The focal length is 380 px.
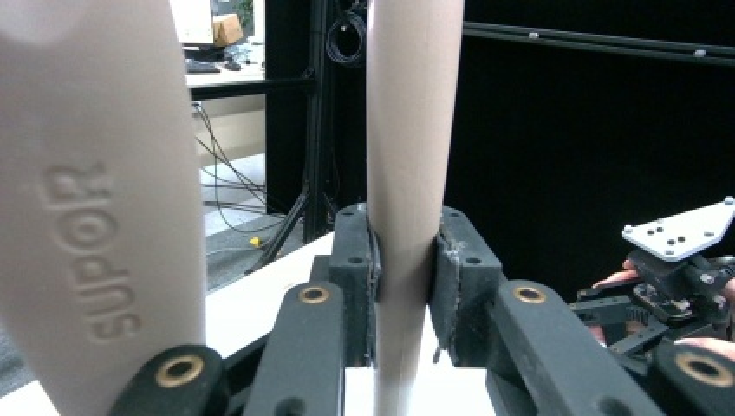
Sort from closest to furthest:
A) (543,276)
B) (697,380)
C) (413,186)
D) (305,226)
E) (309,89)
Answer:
(697,380) < (413,186) < (543,276) < (309,89) < (305,226)

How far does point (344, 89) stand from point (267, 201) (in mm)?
588

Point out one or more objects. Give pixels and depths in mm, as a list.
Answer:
- beige plastic utensil handle [406, 172]: 81 mm

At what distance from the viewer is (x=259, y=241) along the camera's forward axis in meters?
1.688

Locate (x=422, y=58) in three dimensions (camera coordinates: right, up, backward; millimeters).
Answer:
(11, 28, -70)

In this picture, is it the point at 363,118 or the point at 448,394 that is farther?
the point at 363,118

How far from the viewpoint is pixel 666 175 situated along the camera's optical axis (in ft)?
3.139

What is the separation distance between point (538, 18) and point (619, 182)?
0.504 meters

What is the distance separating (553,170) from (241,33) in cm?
158.1

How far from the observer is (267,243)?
1.689 m

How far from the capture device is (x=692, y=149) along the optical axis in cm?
91.3

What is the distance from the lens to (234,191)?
208.8 cm

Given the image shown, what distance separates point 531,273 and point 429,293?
49.90 inches

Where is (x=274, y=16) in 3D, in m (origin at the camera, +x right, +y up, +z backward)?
(-0.298, 0.631, -1.237)

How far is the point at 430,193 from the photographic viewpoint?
8.4 cm

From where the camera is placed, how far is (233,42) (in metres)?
1.801

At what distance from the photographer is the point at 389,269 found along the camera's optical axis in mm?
93

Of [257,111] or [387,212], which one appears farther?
[257,111]
